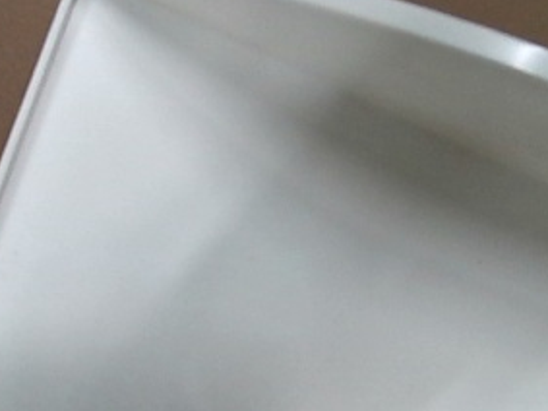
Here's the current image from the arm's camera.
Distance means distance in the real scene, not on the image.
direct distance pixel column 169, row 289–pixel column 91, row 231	23 millimeters
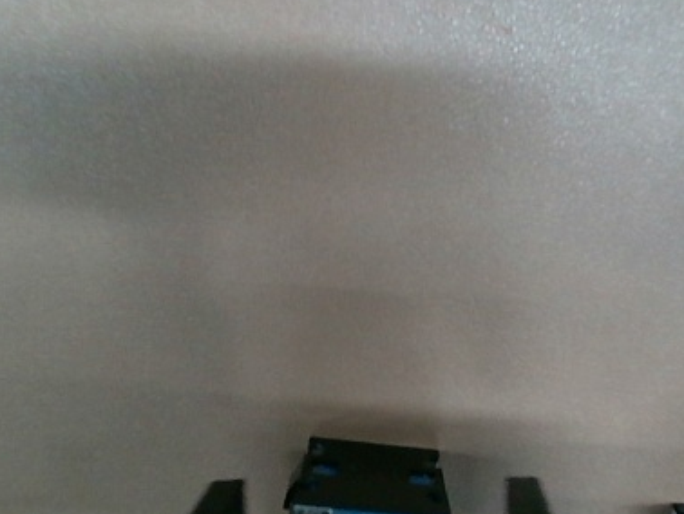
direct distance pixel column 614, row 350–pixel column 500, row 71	69 millimeters
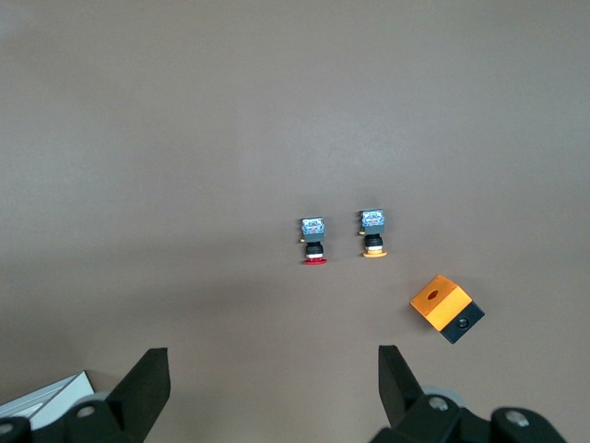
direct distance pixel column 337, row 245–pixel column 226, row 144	251 millimeters
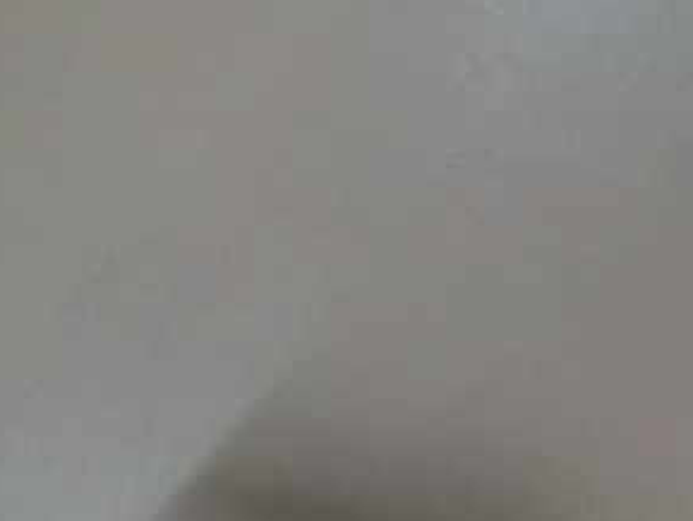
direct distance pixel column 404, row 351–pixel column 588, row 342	98 millimeters
